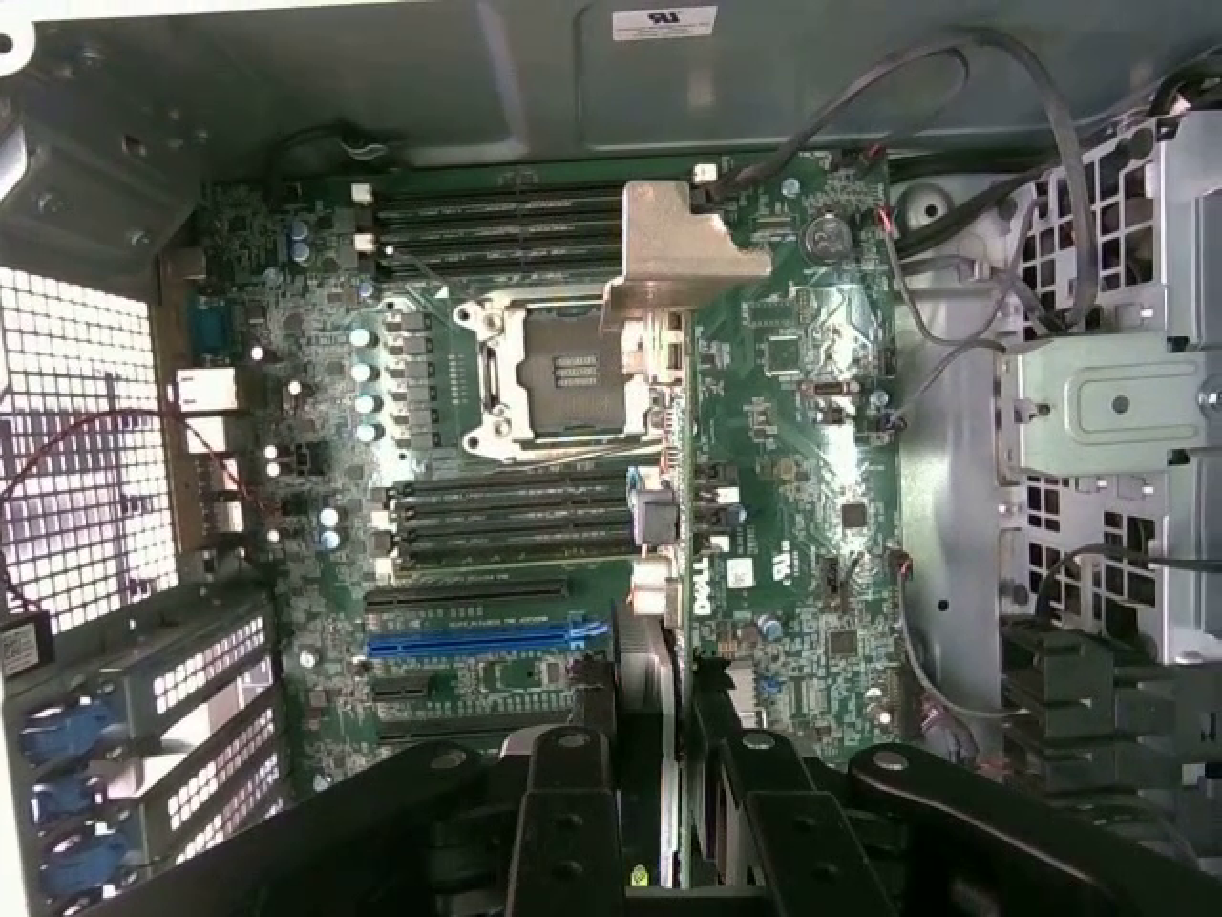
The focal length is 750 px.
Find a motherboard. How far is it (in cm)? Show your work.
Position in the image: (499, 478)
Edges: (201, 491), (896, 451)
Size in pixels = √((896 - 201)² + (491 - 451)²) = 696 px
Physical size ≈ 30.3 cm
Depth = focal length · physical size / size in pixels = 750 · 30.3 / 696 = 32.7 cm
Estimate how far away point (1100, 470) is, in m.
0.26
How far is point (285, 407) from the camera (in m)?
0.33
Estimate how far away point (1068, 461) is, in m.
0.26
